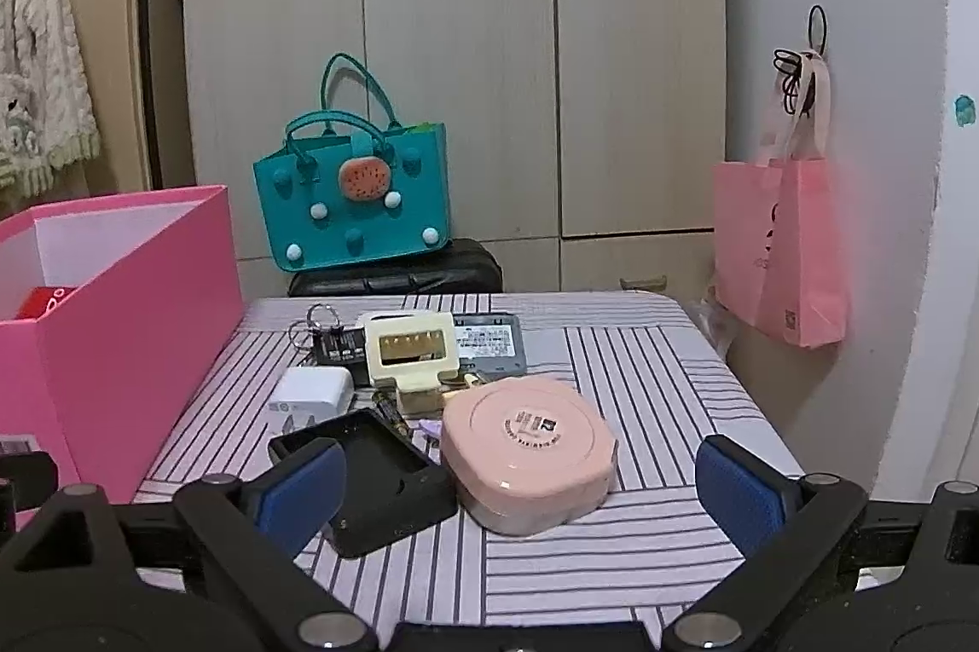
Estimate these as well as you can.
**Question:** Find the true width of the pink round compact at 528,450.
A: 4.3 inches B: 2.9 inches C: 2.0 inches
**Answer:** B

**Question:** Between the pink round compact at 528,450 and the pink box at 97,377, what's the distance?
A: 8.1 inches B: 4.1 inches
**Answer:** A

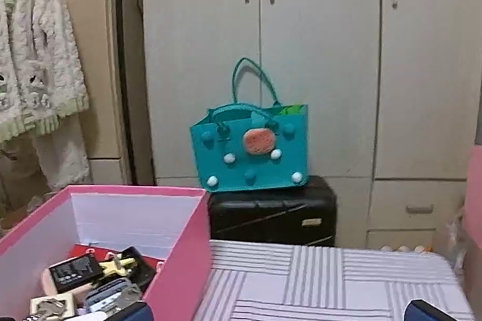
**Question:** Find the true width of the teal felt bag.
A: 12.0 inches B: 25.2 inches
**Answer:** A

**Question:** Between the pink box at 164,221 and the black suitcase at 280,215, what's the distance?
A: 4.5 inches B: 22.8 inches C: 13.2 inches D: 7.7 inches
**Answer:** B

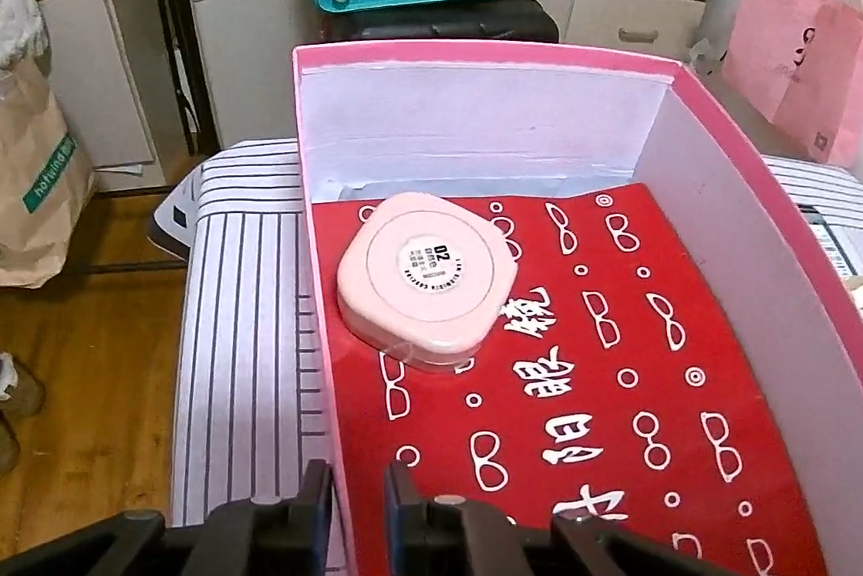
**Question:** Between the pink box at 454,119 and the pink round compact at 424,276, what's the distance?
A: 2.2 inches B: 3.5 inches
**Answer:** B

